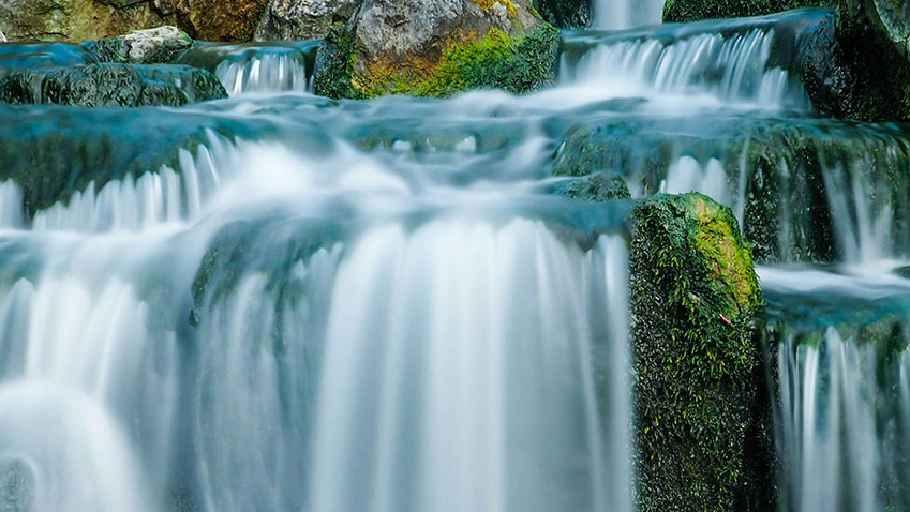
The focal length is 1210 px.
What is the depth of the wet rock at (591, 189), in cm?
453.1
